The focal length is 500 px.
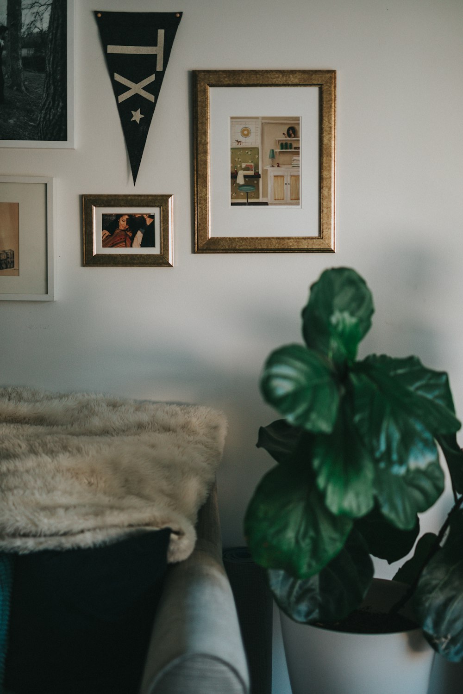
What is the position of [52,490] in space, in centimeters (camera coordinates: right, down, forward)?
(-36, 29, 100)

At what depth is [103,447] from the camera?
116cm

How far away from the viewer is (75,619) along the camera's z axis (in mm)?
892

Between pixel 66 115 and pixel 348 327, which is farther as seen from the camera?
pixel 66 115

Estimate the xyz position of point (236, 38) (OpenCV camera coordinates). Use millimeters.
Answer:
(15, -956, 1534)

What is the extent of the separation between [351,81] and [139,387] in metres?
1.17

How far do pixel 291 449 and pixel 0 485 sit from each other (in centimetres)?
62

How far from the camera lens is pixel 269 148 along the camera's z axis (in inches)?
60.9

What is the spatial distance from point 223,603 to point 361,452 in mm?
370

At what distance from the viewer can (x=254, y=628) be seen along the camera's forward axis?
4.49ft

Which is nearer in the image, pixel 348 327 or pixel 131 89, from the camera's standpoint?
pixel 348 327

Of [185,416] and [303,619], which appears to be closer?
[303,619]

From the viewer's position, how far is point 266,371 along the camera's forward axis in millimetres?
695

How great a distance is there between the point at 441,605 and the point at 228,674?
1.58ft

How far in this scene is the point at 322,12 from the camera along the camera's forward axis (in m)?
1.53

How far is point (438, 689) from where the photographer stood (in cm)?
153

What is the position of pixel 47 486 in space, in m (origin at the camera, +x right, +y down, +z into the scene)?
(-0.38, 0.28, 1.01)

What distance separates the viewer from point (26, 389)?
1.52 m

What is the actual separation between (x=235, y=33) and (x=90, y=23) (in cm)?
45

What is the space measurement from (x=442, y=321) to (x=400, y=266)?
0.73 ft

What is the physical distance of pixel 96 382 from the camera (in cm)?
160
